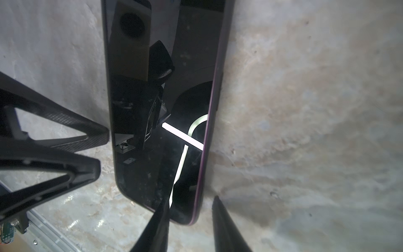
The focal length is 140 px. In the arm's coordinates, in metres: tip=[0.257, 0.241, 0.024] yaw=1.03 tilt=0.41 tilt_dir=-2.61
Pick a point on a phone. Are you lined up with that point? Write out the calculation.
Phone: at (161, 98)
Spot straight below the gripper: (191, 202)
Offset right in the image ≈ -0.021 m
Offset up in the image ≈ 0.067 m
Image right, in the arm's axes = (cos(yaw), sin(yaw)) = (cos(1.03), sin(1.03)) = (0.515, 0.857)
Image up, in the arm's axes = (-sin(yaw), cos(yaw)) = (-0.857, 0.515)
Move = offset right × image right + offset up × image up = -0.021 × (0.515, 0.857) + 0.067 × (-0.857, 0.515) = (-0.068, 0.017) m
Target = tip + move = (0.257, 0.241) + (-0.068, 0.017) = (0.189, 0.258) m
Distance to move = √((-0.068)² + 0.017²) = 0.070 m
Lined up (within 0.02 m)? 0.070 ≥ 0.02, so no
